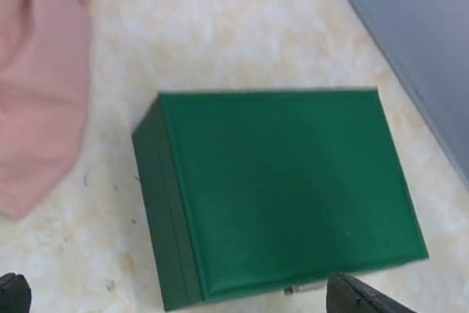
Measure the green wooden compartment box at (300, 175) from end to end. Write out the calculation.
Real size ≈ 23.7 cm
Edges: (145, 206), (397, 157)
Apparent size = √((397 − 145)² + (206 − 157)²) = 257 px
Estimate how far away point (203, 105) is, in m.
0.427
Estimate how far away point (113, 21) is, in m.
0.524
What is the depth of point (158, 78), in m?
0.524
